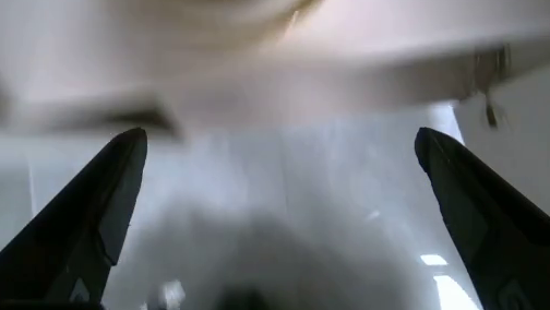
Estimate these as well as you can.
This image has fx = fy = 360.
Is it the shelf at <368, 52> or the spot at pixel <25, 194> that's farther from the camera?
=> the spot at pixel <25, 194>
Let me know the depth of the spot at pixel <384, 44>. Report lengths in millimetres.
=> ~210 millimetres
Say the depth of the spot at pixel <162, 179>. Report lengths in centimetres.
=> ~70.1 centimetres
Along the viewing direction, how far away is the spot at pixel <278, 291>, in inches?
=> ~25.9 inches
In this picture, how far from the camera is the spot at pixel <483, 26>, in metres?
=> ~0.197 metres
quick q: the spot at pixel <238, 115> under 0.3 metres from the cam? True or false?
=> false
